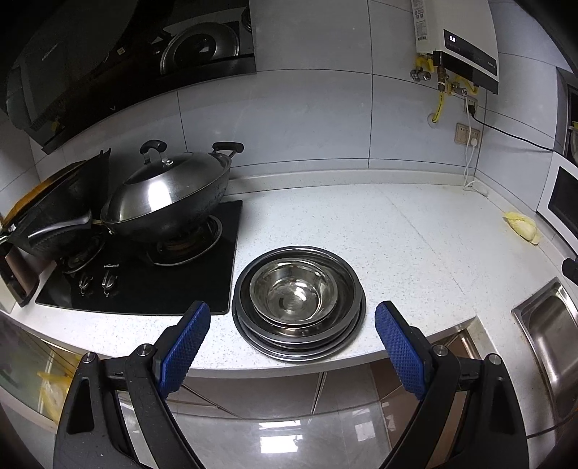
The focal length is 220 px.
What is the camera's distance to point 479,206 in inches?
24.61

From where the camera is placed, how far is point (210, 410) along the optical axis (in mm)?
575

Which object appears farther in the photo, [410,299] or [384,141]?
[384,141]

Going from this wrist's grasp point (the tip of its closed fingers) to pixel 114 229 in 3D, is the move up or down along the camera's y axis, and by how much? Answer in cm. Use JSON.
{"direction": "up", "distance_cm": 6.2}

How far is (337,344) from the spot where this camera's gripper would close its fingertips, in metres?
0.197

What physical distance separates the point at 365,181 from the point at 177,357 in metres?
0.765

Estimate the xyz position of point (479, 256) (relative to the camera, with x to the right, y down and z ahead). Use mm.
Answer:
(490, 33, 424)

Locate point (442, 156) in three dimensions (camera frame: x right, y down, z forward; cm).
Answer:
(61.2, -34.8, 69.5)

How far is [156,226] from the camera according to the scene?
0.348m

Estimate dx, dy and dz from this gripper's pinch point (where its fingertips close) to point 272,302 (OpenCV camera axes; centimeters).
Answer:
(-2.6, 5.8, 21.5)

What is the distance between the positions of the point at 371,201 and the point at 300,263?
0.381 metres

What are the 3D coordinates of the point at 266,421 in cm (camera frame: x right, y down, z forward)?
(-9.7, 77.1, 74.2)

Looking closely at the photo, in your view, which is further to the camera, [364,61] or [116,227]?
[364,61]

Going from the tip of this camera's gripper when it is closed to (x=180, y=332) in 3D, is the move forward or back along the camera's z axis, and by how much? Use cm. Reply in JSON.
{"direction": "back", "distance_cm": 5.0}

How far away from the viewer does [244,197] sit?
679 millimetres

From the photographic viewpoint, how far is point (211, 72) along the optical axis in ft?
1.407

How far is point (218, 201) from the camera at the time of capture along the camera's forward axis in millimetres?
450

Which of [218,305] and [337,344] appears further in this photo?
[218,305]

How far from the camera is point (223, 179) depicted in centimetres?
42.0

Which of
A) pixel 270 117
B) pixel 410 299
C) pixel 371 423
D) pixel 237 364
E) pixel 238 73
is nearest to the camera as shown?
pixel 237 364

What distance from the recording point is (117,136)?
1.648 ft

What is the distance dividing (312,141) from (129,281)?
0.629 metres

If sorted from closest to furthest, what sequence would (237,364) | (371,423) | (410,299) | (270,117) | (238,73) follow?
(237,364) < (410,299) < (238,73) < (270,117) < (371,423)

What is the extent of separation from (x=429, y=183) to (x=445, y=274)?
1.715 ft

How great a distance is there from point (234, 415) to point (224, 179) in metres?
0.811

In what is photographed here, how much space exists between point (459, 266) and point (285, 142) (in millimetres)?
582

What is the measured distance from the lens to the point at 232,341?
307 millimetres
